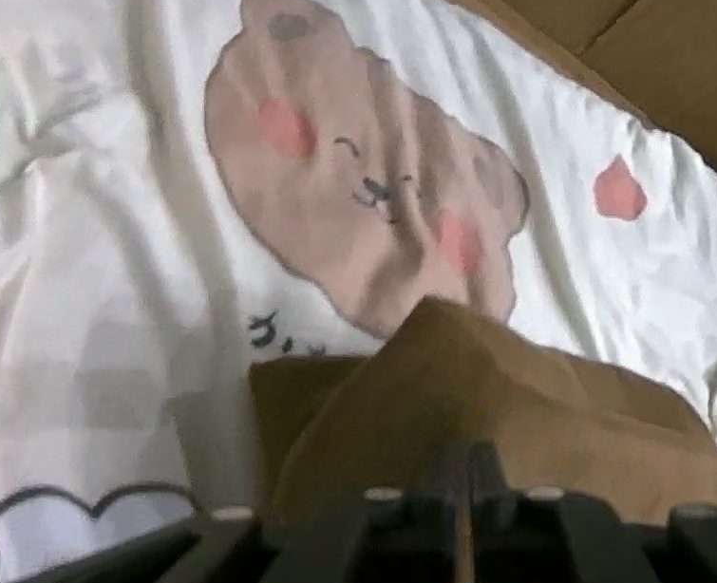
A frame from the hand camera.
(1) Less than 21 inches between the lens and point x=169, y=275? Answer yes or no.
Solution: yes
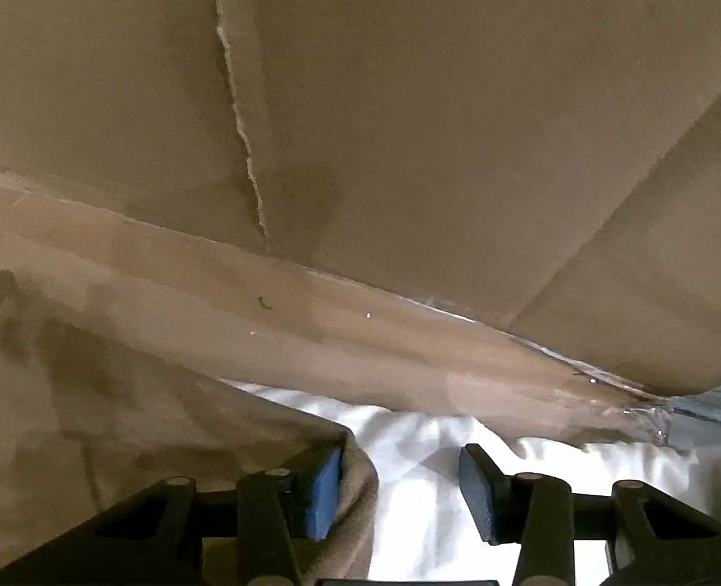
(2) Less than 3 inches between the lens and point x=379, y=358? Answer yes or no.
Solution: no
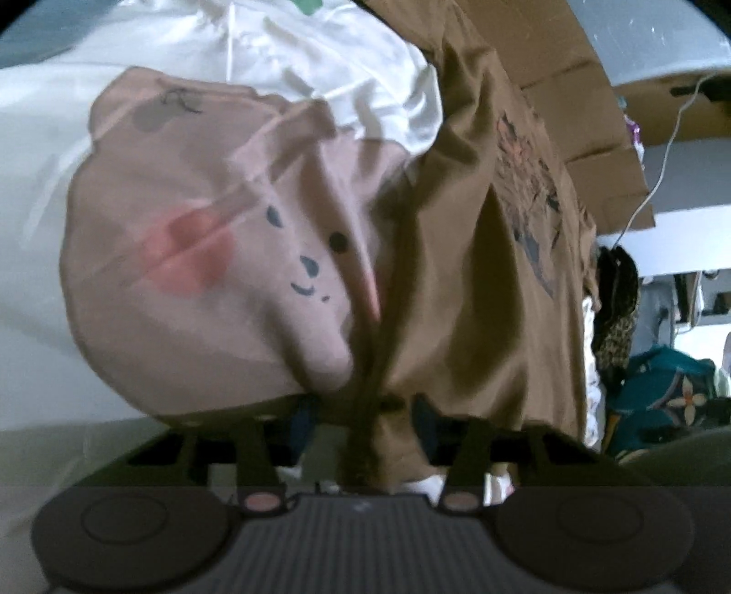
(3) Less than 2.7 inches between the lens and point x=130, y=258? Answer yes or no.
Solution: no
